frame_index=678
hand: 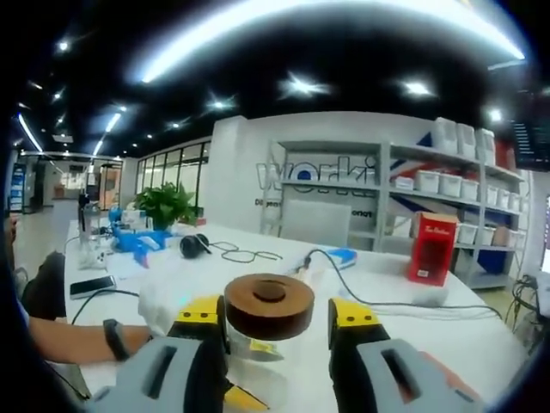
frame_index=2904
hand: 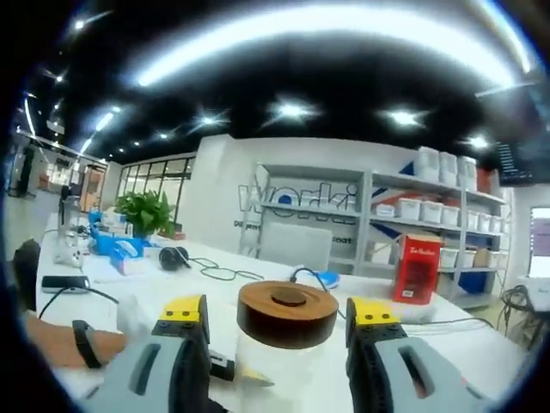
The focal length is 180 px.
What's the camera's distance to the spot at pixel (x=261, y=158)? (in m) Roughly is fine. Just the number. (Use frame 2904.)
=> 3.2
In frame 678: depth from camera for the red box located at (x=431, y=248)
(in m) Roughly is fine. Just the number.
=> 0.5
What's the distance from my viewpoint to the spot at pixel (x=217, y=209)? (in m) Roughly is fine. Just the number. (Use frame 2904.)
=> 3.2
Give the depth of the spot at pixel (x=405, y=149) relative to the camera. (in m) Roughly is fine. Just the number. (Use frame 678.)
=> 1.8
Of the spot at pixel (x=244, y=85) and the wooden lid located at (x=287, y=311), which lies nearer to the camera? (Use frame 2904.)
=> wooden lid located at (x=287, y=311)
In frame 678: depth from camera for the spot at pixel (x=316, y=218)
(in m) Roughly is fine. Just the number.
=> 1.2
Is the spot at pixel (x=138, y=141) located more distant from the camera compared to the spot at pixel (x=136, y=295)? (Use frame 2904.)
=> yep
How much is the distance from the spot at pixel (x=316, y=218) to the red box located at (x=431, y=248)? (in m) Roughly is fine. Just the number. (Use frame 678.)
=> 0.8
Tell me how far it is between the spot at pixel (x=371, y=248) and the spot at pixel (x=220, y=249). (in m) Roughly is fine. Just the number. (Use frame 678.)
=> 2.1
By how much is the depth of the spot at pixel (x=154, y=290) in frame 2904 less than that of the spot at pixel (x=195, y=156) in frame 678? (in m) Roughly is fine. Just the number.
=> 3.8
